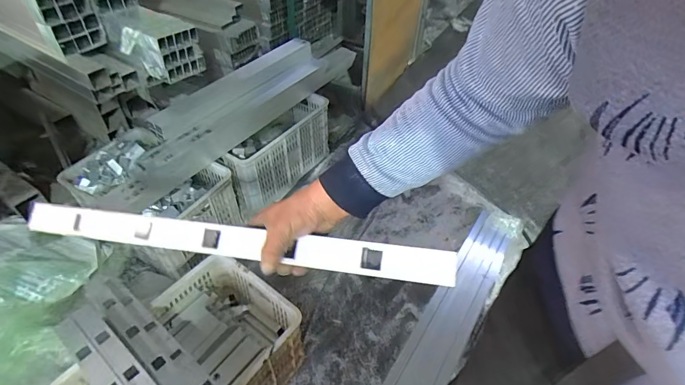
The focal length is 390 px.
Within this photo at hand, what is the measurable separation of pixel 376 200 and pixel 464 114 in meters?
0.151

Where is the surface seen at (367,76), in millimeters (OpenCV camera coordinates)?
(131, -608, 2019)

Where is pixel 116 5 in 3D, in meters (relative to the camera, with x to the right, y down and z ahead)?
(-0.737, -0.611, 1.259)

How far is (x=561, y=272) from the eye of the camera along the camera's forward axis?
16.51 inches

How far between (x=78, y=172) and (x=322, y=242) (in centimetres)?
117.5

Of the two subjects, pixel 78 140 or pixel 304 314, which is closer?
pixel 304 314

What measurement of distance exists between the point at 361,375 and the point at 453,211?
74.4cm

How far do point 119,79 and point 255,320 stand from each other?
2.884 feet

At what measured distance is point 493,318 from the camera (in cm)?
59.5

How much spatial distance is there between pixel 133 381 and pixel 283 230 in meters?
0.548

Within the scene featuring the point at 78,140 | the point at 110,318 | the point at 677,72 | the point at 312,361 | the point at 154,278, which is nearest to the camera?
the point at 677,72

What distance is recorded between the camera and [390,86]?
234.9 centimetres

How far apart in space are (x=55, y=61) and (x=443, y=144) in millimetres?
1351

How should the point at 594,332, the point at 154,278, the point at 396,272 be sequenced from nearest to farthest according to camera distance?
the point at 594,332
the point at 396,272
the point at 154,278

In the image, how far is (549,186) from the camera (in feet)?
5.667

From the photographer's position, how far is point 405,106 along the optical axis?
45.7 cm

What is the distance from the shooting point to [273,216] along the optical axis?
496 millimetres

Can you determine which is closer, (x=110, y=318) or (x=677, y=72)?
(x=677, y=72)

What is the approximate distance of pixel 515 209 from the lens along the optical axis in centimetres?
166.5

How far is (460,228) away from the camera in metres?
1.541

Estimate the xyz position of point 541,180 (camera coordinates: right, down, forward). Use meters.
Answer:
(0.886, -0.055, 1.717)

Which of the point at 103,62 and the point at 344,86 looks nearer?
the point at 103,62

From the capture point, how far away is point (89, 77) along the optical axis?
3.813 ft
